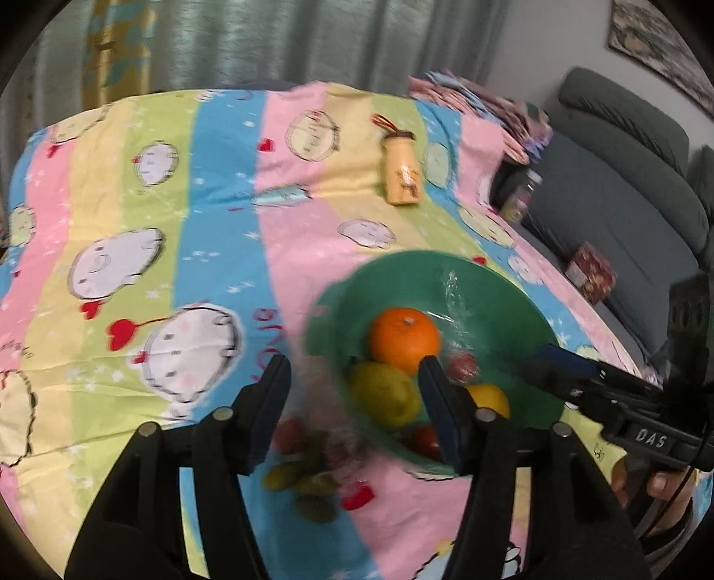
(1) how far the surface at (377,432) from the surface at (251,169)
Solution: 43.5 cm
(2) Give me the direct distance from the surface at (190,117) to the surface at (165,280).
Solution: 28.5 cm
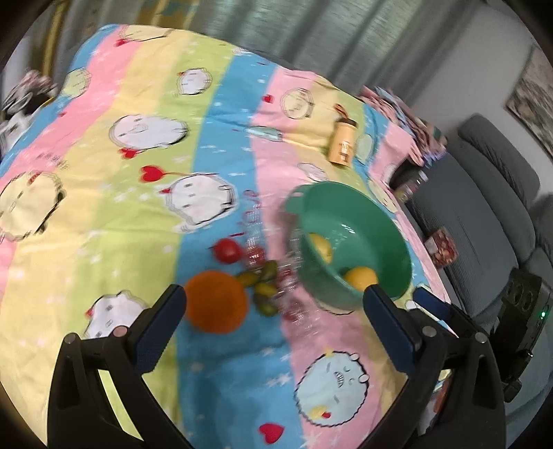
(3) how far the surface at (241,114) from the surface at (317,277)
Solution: 45.2 cm
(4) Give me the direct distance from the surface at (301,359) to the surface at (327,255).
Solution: 13.4 cm
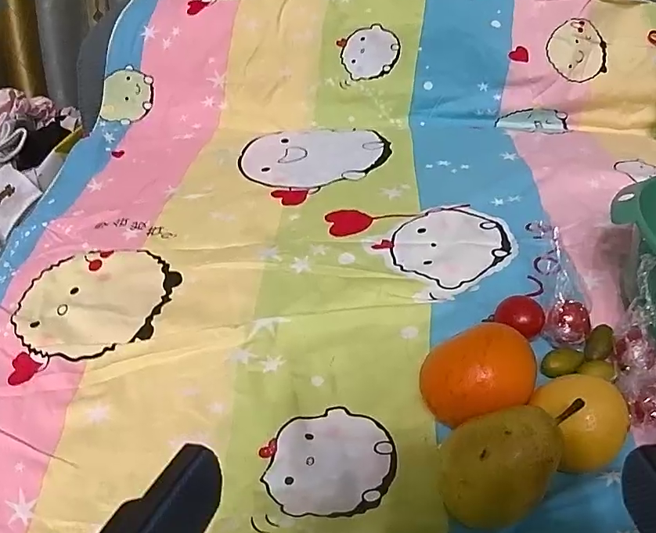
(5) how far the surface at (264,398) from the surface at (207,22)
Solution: 52.1 cm
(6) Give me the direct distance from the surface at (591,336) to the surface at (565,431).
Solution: 10.5 cm
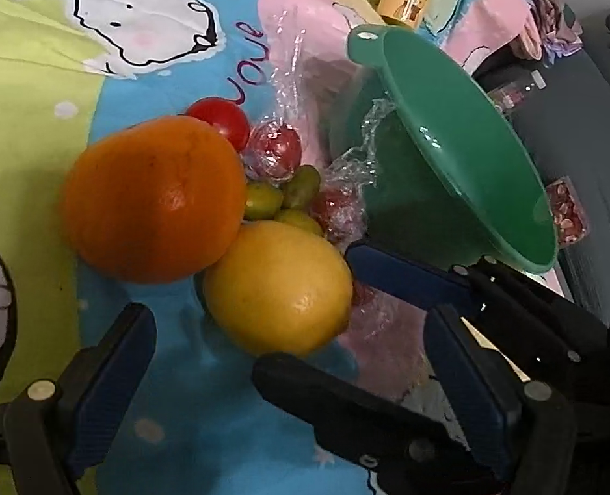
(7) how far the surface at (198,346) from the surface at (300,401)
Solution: 6.2 cm
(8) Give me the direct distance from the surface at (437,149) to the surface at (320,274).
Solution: 26.1 cm
